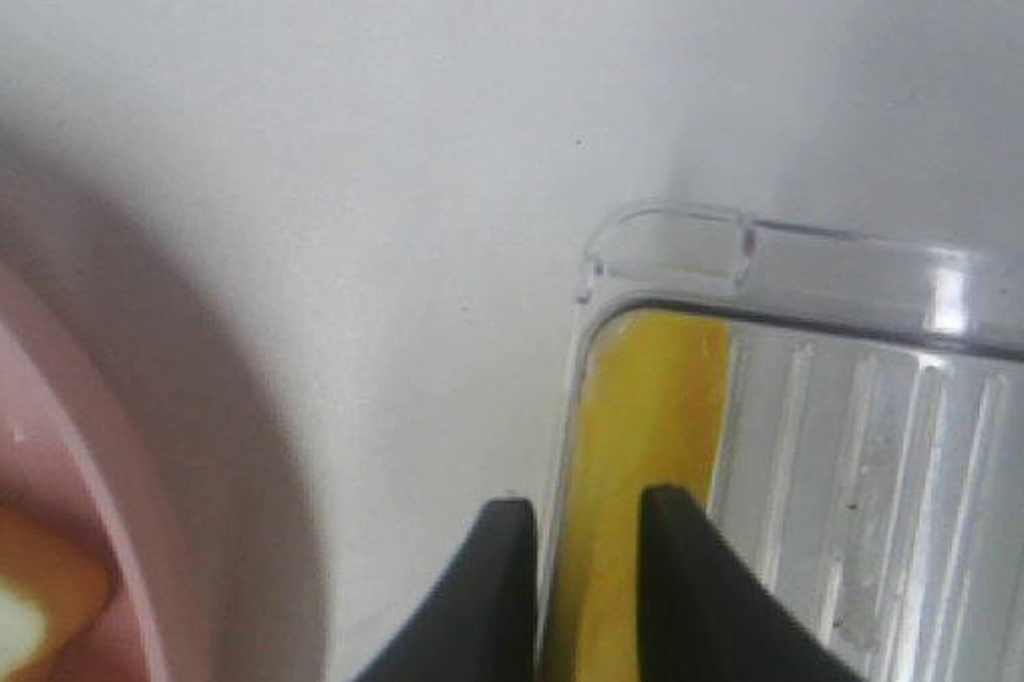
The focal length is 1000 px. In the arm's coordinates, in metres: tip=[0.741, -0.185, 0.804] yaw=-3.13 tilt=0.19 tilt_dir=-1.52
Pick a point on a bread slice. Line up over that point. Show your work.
Bread slice: pixel (15, 592)
Going straight down, the gripper lands at: (566, 421)
Gap right in the picture ≈ -0.086 m
Gap up in the picture ≈ -0.022 m
Picture right, in the arm's axes = (cos(yaw), sin(yaw)) = (cos(-3.13), sin(-3.13)) = (-1.000, -0.012)
Picture up, in the arm's axes = (-sin(yaw), cos(yaw)) = (0.012, -1.000)
Move = gap right · picture right + gap up · picture up = -0.086 · (-1.000, -0.012) + (-0.022) · (0.012, -1.000) = (0.086, 0.023) m
Target = tip + move = (0.741, -0.185) + (0.086, 0.023) = (0.827, -0.162) m
Length of the move = √(0.086² + 0.023²) = 0.089 m
Lined up before the move (within 0.02 m)? 0.089 ≥ 0.02, so no
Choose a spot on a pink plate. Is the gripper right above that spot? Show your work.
Pink plate: pixel (29, 427)
Going straight down, the gripper lands at: (566, 421)
Gap right in the picture ≈ -0.093 m
Gap up in the picture ≈ -0.001 m
Picture right, in the arm's axes = (cos(yaw), sin(yaw)) = (cos(-3.13), sin(-3.13)) = (-1.000, -0.012)
Picture up, in the arm's axes = (-sin(yaw), cos(yaw)) = (0.012, -1.000)
Move = gap right · picture right + gap up · picture up = -0.093 · (-1.000, -0.012) + (-0.001) · (0.012, -1.000) = (0.093, 0.002) m
Target = tip + move = (0.741, -0.185) + (0.093, 0.002) = (0.834, -0.183) m
Length of the move = √(0.093² + 0.002²) = 0.093 m
Lined up (within 0.02 m)? 0.093 ≥ 0.02, so no
